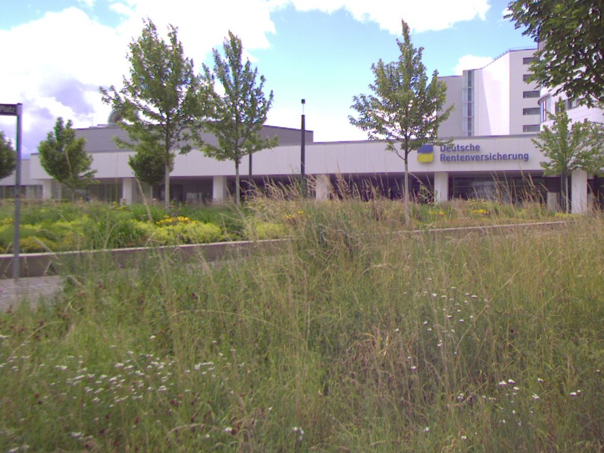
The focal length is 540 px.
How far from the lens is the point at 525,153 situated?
3583 centimetres

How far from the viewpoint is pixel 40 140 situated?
3401 centimetres

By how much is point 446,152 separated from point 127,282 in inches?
1406

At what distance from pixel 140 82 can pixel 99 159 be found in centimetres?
3561

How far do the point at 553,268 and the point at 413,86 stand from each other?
48.3ft

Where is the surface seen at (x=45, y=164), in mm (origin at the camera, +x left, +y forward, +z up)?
(14775, 33297, 3564)

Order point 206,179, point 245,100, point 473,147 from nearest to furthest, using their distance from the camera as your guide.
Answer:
point 245,100
point 473,147
point 206,179

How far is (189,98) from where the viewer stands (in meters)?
16.9

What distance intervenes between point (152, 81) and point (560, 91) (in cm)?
1226

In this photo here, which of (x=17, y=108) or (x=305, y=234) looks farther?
(x=17, y=108)

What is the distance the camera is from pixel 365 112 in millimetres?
17970

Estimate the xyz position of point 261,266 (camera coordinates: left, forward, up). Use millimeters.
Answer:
(359, 5159, -354)

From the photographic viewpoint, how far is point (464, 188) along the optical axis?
164 ft

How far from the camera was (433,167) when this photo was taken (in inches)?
1525

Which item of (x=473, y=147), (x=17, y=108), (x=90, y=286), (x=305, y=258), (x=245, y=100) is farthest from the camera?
(x=473, y=147)

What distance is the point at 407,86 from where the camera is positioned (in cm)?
1790

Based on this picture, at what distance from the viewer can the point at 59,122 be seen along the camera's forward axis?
33.8 m

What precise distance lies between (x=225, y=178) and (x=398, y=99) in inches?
1277

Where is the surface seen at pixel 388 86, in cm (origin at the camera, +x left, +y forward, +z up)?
(-294, 1778, 456)

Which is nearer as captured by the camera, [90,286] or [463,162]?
[90,286]

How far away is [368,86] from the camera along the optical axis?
60.1 ft

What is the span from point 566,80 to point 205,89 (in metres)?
12.5

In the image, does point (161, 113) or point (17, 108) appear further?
point (161, 113)
